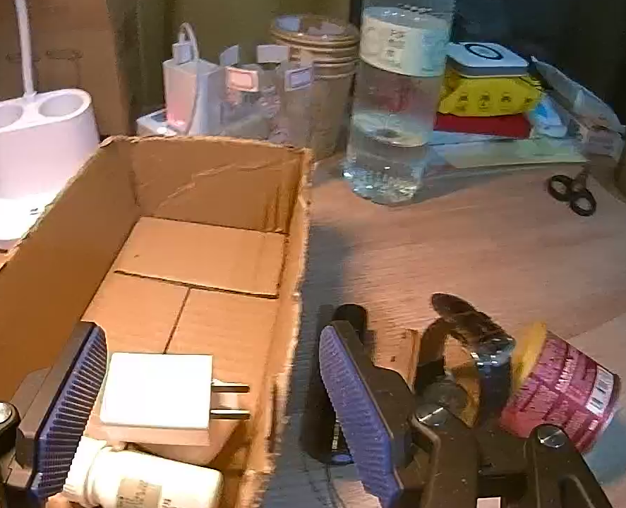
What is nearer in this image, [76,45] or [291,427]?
[291,427]

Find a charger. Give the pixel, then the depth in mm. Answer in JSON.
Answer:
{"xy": [184, 85], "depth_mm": 296}

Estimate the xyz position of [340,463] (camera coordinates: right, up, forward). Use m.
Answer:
(0.017, -0.097, 0.188)

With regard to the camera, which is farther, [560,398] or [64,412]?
[560,398]

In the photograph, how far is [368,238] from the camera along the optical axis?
0.31m

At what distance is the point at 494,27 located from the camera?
0.57 metres

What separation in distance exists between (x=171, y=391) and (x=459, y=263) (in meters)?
0.22

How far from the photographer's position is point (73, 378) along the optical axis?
0.08m

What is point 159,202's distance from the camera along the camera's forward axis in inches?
10.82

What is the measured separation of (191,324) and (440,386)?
0.458 ft

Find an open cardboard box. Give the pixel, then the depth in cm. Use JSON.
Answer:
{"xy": [8, 289], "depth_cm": 15.6}

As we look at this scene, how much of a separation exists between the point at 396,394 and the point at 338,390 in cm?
1.9

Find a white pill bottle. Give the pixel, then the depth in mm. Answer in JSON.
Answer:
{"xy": [149, 490], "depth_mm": 135}

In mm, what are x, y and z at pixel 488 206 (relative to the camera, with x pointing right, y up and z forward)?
(153, 37, 354)

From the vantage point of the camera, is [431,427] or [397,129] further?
[397,129]

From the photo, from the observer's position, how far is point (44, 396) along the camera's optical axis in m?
0.07

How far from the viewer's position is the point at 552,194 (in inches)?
14.95

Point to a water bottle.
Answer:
[399, 56]

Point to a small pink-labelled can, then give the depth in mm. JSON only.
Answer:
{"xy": [562, 391], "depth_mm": 173}

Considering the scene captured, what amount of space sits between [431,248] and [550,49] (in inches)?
23.85

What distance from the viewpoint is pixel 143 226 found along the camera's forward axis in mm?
275

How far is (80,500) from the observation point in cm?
13.3

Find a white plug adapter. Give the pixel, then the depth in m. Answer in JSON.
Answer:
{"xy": [159, 398], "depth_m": 0.150}
